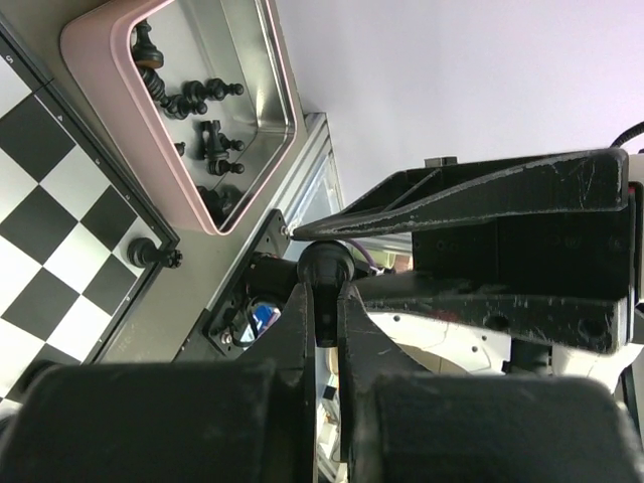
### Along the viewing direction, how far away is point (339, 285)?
13.7 cm

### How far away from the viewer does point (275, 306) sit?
48.5 cm

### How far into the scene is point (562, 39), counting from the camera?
47.3 cm

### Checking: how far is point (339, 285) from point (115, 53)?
20.9 cm

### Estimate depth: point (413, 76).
56.9 cm

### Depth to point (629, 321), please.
14.9 cm

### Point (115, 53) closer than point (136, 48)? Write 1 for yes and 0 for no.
1

